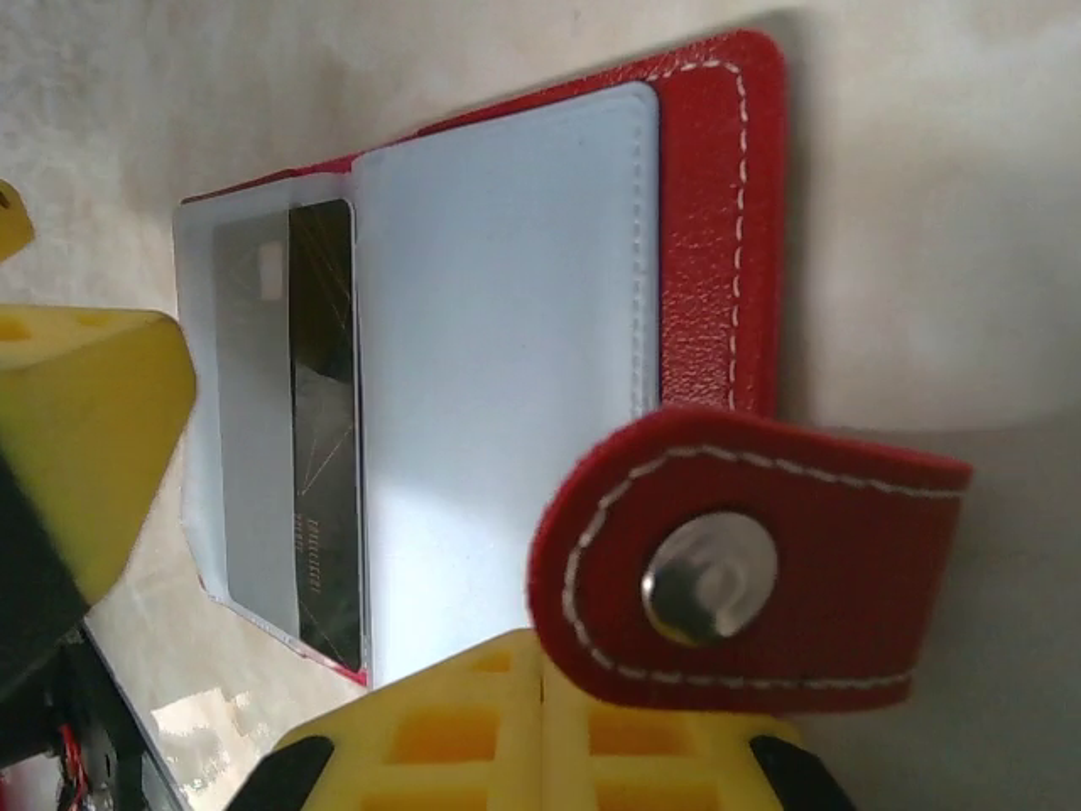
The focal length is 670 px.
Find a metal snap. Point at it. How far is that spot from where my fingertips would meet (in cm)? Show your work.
Where the fingertips would meet: pixel (545, 663), depth ≈ 9.3 cm
Metal snap: pixel (710, 580), depth ≈ 5.2 cm
Forward = object depth - fingertip depth = 5.2 - 9.3 = -4.1 cm
Right of the fingertips ≈ 1.3 cm
Down from the fingertips ≈ -2.2 cm
Straight-line distance = √(forward² + right² + down²) = √((-4.1)² + 1.3² + (-2.2)²) = 4.8 cm
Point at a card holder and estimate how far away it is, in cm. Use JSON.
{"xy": [509, 338], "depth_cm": 9.0}
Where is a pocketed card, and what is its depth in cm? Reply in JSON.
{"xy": [323, 440], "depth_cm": 12.4}
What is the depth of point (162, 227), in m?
0.198
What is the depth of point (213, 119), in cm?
16.7
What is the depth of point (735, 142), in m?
0.069
